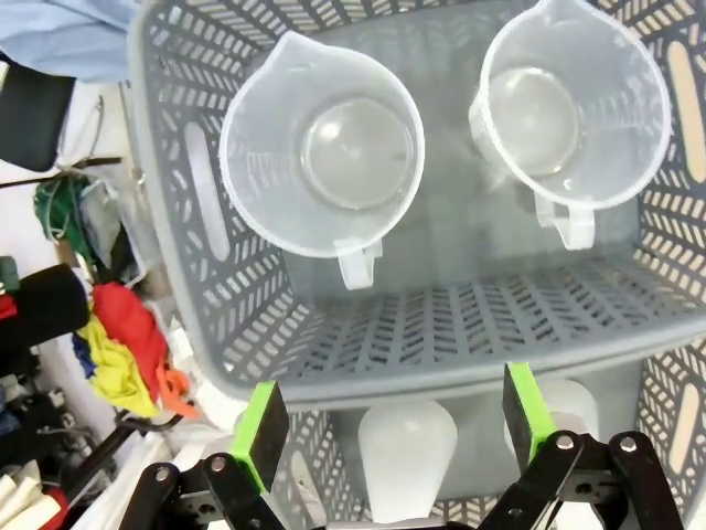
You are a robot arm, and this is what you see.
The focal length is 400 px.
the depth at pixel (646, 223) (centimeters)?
24.2 cm
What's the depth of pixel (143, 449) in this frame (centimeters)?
149.9 cm
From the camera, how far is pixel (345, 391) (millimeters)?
191 mm
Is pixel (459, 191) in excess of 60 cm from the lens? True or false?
false
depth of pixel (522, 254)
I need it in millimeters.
277 mm
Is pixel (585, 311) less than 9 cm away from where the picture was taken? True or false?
false
